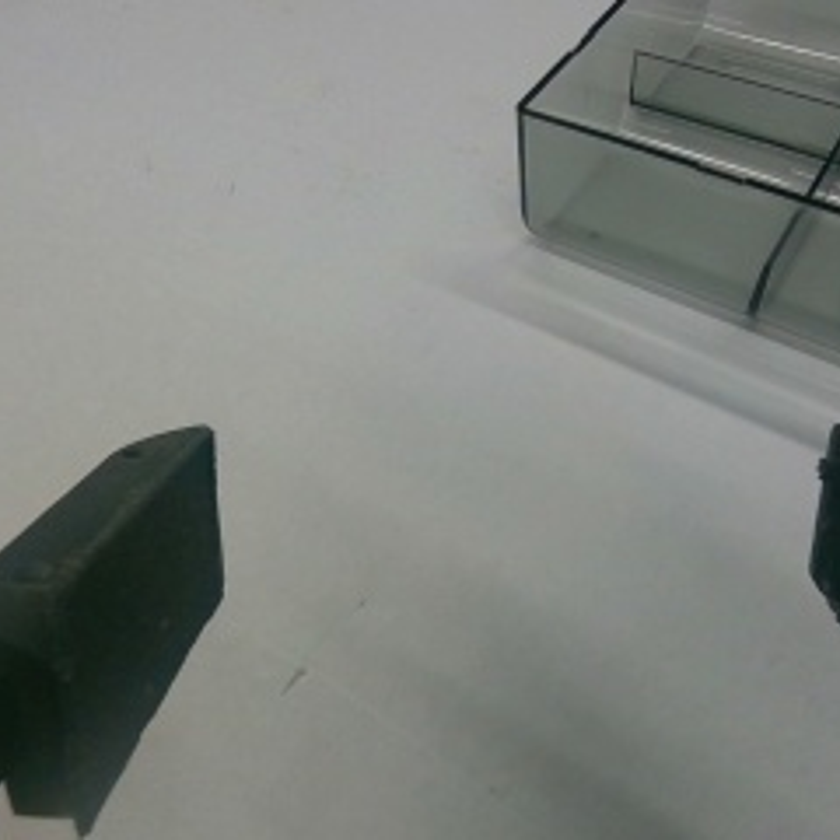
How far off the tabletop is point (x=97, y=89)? 0.0 centimeters
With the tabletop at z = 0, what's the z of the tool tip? 4.9 centimeters
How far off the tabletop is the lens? 14.6 centimeters
